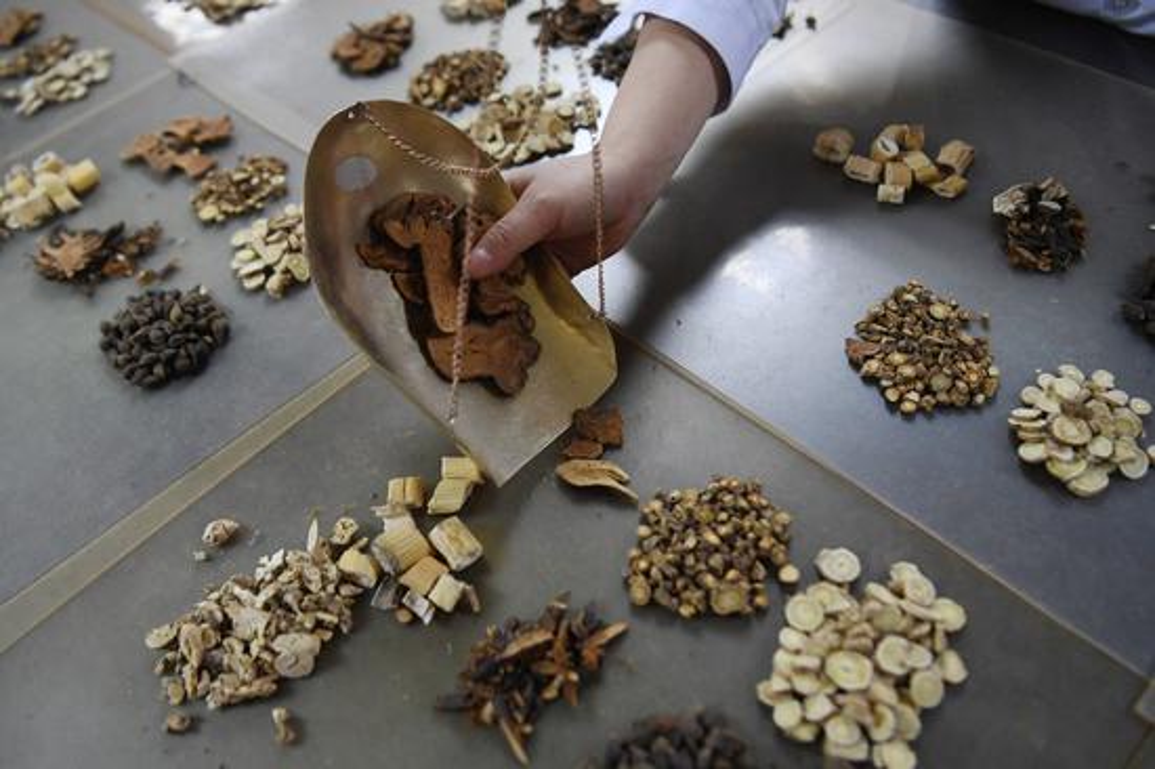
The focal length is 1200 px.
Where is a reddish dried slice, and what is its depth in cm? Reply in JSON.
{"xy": [490, 354], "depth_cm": 63.5}
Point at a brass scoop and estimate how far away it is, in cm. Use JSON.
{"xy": [381, 312], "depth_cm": 63.2}
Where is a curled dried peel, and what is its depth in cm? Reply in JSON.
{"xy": [597, 475], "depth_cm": 62.7}
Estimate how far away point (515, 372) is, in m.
0.639
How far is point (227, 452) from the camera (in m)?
0.681
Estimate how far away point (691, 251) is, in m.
0.728
